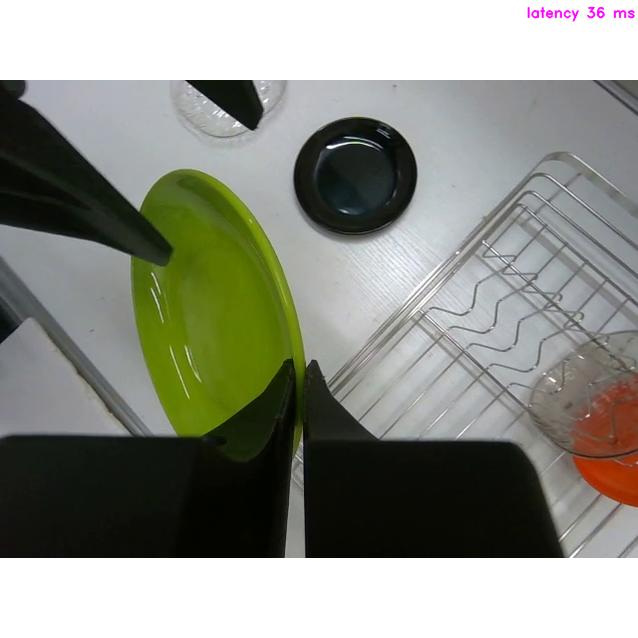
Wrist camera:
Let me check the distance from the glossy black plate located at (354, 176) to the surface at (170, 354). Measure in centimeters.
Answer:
I'd say 34.4 cm.
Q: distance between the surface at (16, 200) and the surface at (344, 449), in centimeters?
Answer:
Just about 16.2 cm.
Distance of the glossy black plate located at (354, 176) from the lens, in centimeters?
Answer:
It's roughly 48.1 cm from the lens.
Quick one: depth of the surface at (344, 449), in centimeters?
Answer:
That's 3.3 cm.
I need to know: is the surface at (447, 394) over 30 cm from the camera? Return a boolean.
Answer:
true
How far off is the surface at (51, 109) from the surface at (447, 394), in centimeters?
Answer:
Around 65.5 cm, point to point.
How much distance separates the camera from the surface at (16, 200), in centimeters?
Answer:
It's roughly 13.8 cm from the lens.
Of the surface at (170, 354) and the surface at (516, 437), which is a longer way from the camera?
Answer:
The surface at (516, 437) is deeper.
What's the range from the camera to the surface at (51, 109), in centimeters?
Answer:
Around 54.0 cm.
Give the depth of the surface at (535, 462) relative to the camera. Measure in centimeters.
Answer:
Around 44.2 cm.
